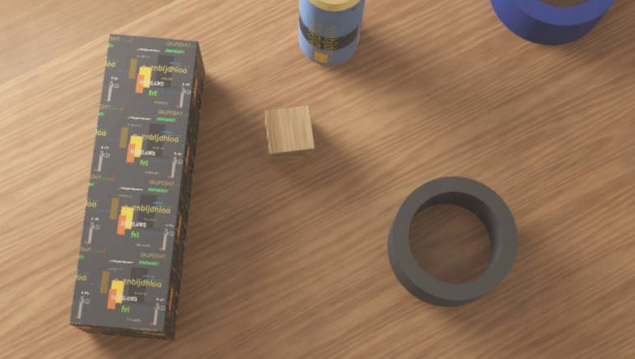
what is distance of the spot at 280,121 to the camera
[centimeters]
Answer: 88.9cm.
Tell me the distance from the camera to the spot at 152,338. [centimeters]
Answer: 87.7cm.
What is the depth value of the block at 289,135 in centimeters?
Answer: 88.6cm.
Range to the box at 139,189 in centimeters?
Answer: 83.5cm.
